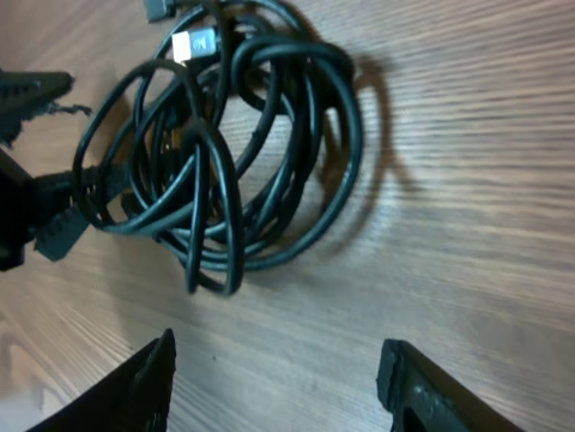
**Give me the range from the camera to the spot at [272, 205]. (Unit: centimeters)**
15.9 centimeters

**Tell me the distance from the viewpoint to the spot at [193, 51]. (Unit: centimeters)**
19.5 centimeters

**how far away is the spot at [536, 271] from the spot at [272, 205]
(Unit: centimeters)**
9.4 centimeters

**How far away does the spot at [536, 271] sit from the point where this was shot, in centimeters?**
12.1 centimeters

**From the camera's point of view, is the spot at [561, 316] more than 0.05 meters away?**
yes

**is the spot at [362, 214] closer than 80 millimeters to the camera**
no

